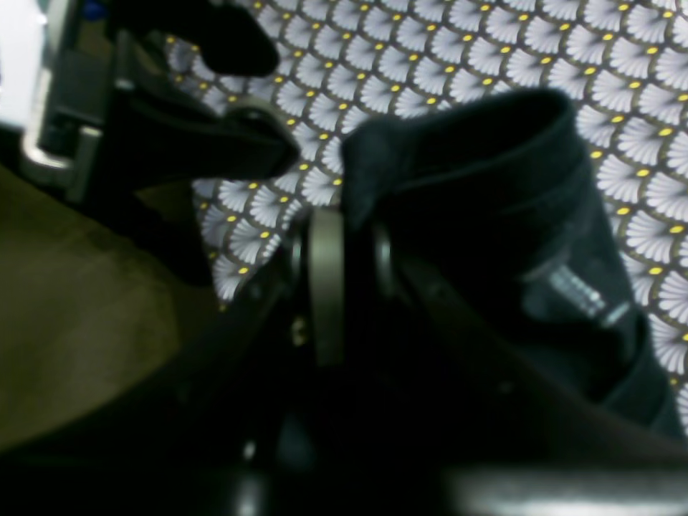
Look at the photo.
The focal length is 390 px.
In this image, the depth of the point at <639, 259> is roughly 0.20 m.
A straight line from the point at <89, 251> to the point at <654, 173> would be 1.26 m long.
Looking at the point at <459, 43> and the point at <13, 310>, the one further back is the point at <13, 310>.
